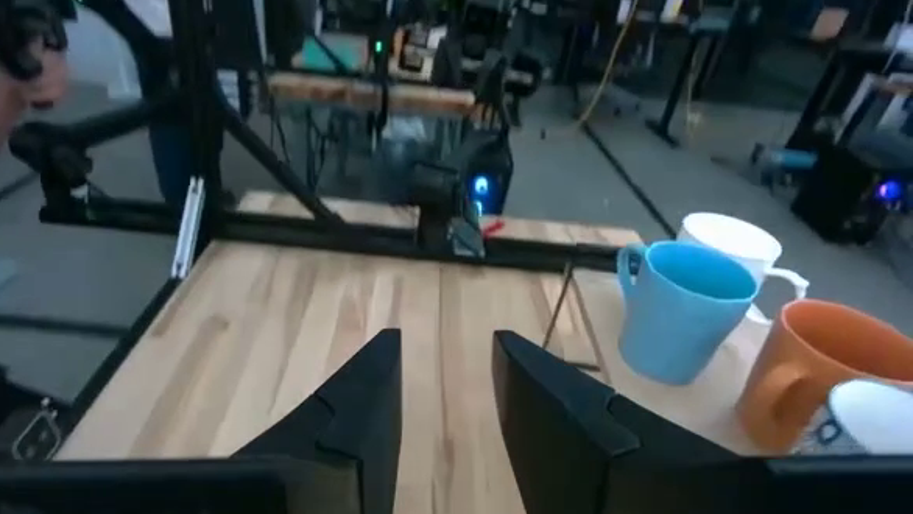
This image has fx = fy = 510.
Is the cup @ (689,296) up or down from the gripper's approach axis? down
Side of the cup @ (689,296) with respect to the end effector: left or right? right
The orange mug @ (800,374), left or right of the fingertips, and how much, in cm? 24.5 centimetres to the right
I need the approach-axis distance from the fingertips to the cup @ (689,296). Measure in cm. 24.7 centimetres
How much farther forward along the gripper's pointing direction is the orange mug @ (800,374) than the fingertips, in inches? 7.4 inches
